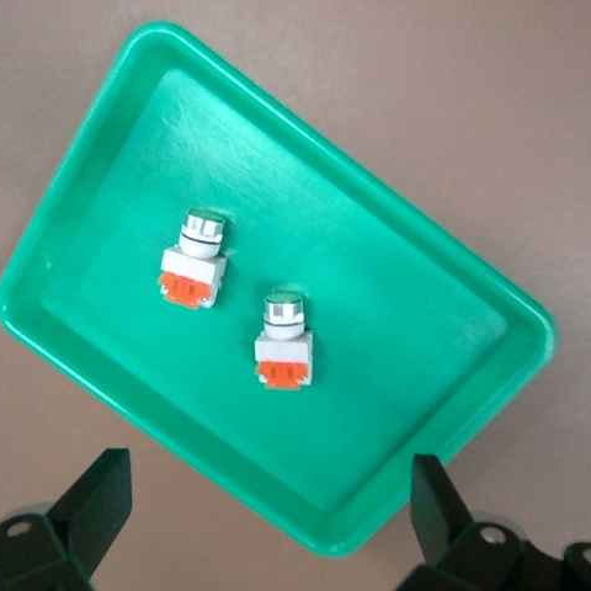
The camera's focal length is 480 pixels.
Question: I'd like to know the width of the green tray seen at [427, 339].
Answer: about 34 cm

